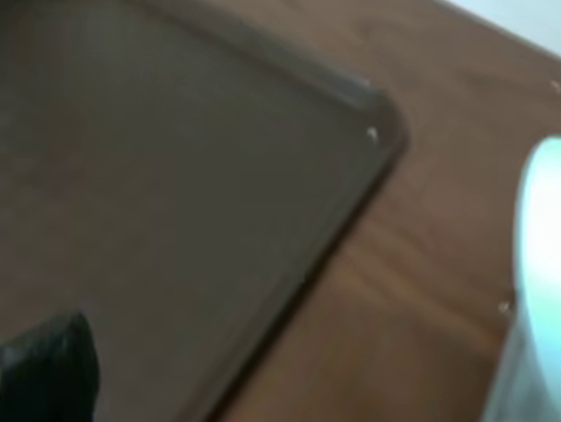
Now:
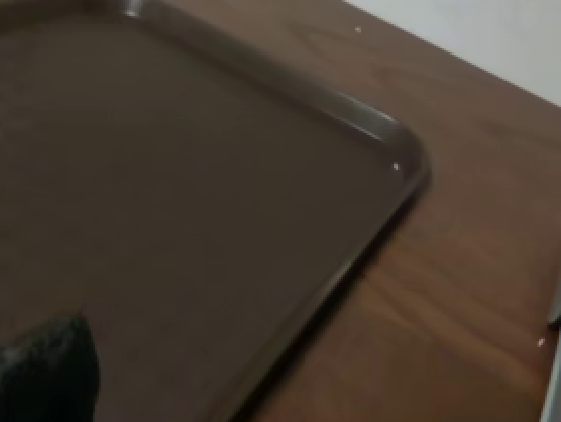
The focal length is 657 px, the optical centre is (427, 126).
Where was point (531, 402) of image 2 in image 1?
[493, 367]
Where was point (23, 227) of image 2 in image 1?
[14, 228]
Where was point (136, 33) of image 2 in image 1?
[113, 5]
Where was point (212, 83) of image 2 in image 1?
[191, 54]
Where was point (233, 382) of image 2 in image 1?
[215, 368]
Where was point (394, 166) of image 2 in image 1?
[370, 132]
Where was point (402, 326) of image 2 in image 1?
[374, 300]
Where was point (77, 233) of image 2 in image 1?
[66, 230]
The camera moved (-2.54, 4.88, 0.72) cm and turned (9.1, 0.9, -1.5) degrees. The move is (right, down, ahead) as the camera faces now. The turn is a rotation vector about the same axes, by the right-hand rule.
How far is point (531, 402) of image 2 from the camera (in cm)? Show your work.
In image 1: (493, 367)
Lens distortion: small
Without the rotation = (493, 367) rotated by (-9.1, -0.9, 1.5) degrees = (479, 495)
Shift in y = 495 - 402 = 93 px
Pixels from centre = 495 - 126 = 369 px
Depth = (focal length * move down - pixels from centre * move ahead) / shift = (657 * 4.88 - 369 * 0.72) / 93 = (3206.16 - 265.68) / 93 = 2940.48 / 93 = 31.6 cm
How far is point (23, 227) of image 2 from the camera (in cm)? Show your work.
In image 1: (14, 228)
Lens distortion: small
Without the rotation = (14, 228) rotated by (-9.1, -0.9, 1.5) degrees = (-20, 328)
Shift in y = 328 - 227 = 101 px
Pixels from centre = 328 - 126 = 202 px
Depth = (focal length * move down - pixels from centre * move ahead) / shift = (657 * 4.88 - 202 * 0.72) / 101 = (3206.16 - 145.44) / 101 = 3060.72 / 101 = 30.3 cm
